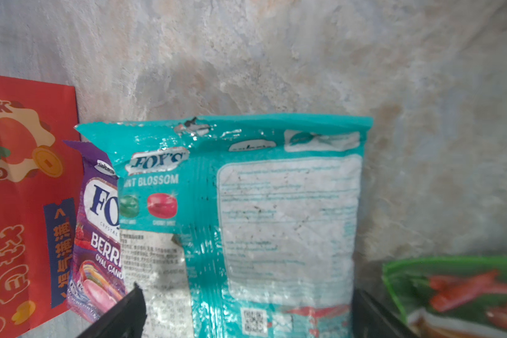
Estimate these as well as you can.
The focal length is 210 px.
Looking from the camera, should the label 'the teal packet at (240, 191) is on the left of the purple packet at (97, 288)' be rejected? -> yes
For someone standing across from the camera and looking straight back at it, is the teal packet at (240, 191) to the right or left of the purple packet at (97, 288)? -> left
